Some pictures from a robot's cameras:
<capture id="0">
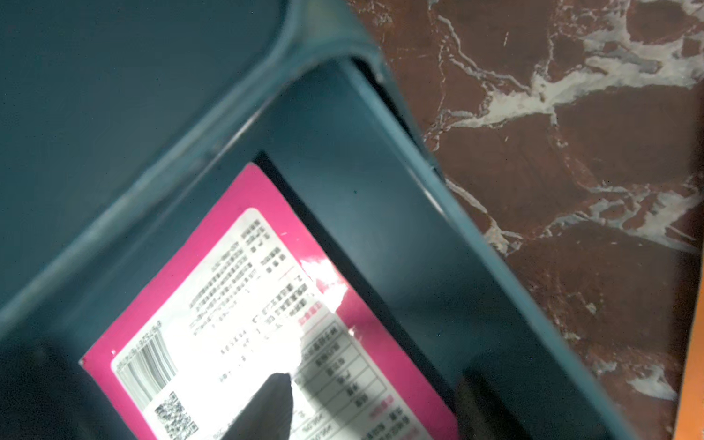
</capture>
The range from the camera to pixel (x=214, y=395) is 0.13 m.
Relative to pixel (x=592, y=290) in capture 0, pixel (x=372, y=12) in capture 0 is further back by 0.04 m.
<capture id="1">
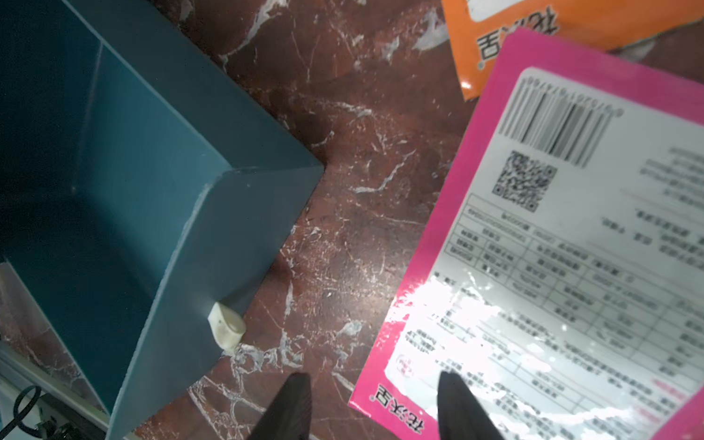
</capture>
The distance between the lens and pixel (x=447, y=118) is 0.13 m.
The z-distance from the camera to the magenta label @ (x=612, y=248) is 0.10 m.
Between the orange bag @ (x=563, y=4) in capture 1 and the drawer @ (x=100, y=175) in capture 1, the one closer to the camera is the orange bag.
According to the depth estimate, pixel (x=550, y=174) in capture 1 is 0.11 m from the camera.
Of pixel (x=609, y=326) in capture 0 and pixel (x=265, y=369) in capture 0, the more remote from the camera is pixel (x=609, y=326) in capture 0.
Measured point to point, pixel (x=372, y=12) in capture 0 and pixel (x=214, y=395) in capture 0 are 0.20 m apart.
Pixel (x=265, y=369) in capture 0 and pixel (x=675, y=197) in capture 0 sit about 0.19 m from each other.
